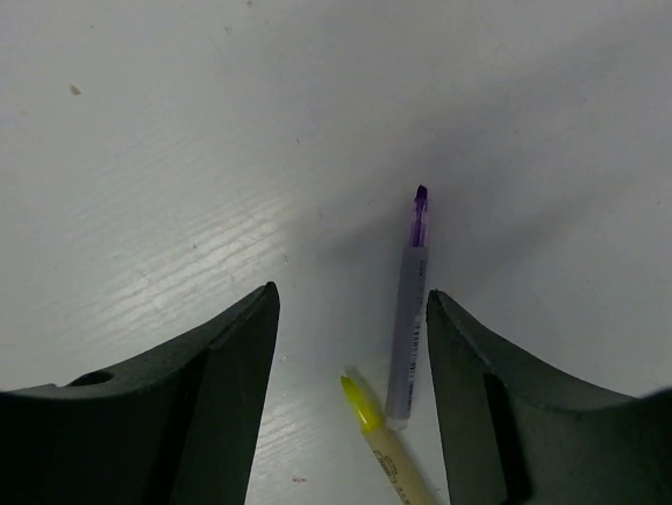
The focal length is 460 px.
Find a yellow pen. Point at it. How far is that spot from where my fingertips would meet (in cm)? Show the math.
Where the fingertips would meet: pixel (352, 299), depth: about 14.9 cm
Yellow pen: pixel (386, 446), depth: about 20.9 cm
Ahead = object depth - fingertip depth = 20.9 - 14.9 = 6.0 cm
Right of the fingertips: about 1.3 cm
Down from the fingertips: about 7.5 cm
Straight-line distance = sqrt(ahead^2 + right^2 + down^2) = sqrt(6.0^2 + 1.3^2 + 7.5^2) = 9.7 cm
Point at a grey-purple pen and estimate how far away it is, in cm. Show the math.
Position in the image: (409, 308)
Edge pixels: (396, 428), (422, 186)
Apparent span = sqrt((422 - 396)^2 + (428 - 186)^2) = 243 px
Physical span: about 11.1 cm
Depth = focal length * physical span / apparent span = 460 * 11.1 / 243 = 21.0 cm
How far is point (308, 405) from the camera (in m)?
0.207
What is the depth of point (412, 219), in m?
0.202
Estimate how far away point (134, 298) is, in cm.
19.9
